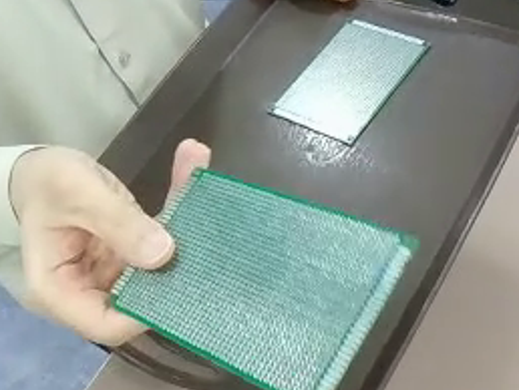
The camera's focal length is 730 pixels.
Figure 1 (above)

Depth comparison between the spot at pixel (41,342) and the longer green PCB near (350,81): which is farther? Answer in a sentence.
Ranking the spot at pixel (41,342) and the longer green PCB near (350,81) by depth, the farther comes out as the spot at pixel (41,342).
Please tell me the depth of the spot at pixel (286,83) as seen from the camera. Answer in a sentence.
The image puts the spot at pixel (286,83) at a depth of 0.628 meters.
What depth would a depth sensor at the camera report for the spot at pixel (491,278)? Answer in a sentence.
In camera coordinates, the spot at pixel (491,278) has a depth of 0.654 meters.
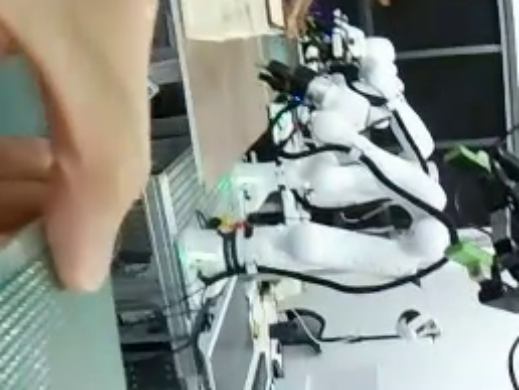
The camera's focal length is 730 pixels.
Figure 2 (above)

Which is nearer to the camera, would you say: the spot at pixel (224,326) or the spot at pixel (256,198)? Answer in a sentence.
Between the spot at pixel (224,326) and the spot at pixel (256,198), the one closer to the camera is the spot at pixel (224,326).
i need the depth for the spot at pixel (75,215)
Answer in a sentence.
Seen from the camera, the spot at pixel (75,215) lies at a depth of 0.158 meters.
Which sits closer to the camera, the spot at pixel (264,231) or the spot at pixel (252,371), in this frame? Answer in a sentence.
Of the spot at pixel (264,231) and the spot at pixel (252,371), the camera is closer to the spot at pixel (264,231).
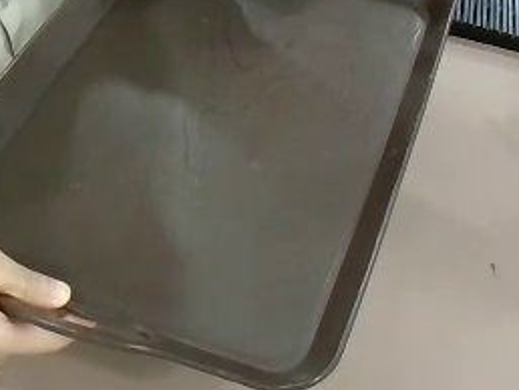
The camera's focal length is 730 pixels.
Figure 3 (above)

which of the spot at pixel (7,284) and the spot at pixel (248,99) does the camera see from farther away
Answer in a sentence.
Between the spot at pixel (7,284) and the spot at pixel (248,99), the more distant from the lens is the spot at pixel (248,99).
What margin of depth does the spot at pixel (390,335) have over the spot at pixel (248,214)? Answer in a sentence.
The depth of the spot at pixel (390,335) minus the depth of the spot at pixel (248,214) comes out to 0.099 meters.
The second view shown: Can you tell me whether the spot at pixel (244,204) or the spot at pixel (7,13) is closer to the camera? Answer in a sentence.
Out of the spot at pixel (244,204) and the spot at pixel (7,13), closest to the camera is the spot at pixel (7,13).
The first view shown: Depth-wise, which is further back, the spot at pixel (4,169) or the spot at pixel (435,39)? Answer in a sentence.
Of the pair the spot at pixel (4,169) and the spot at pixel (435,39), the one farther out is the spot at pixel (435,39).
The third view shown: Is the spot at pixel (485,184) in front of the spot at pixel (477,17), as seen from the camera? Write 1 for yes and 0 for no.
1
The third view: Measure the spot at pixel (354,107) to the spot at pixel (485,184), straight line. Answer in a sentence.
The spot at pixel (485,184) lies at a distance from the spot at pixel (354,107) of about 0.208 meters.
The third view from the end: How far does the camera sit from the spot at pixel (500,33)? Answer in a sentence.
The z-distance from the camera to the spot at pixel (500,33) is 0.595 meters.
